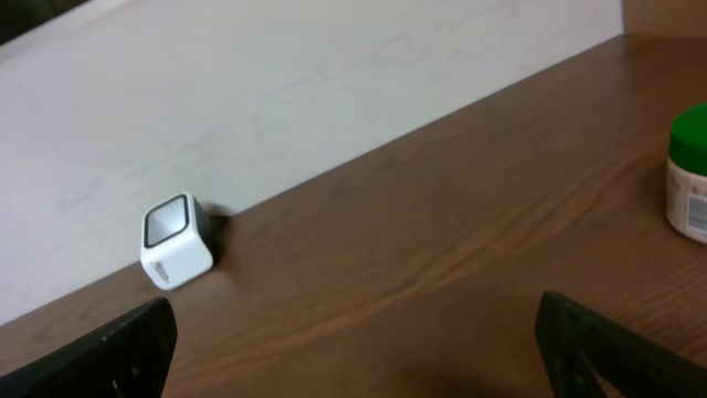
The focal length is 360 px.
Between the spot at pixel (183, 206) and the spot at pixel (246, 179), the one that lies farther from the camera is the spot at pixel (246, 179).
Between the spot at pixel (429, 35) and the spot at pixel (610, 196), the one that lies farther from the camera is the spot at pixel (429, 35).
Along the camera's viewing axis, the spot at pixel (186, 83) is 533 millimetres out.
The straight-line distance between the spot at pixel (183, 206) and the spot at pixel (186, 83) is 183 millimetres.
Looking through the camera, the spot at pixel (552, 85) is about 551 millimetres away.
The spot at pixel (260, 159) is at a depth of 606 millimetres.
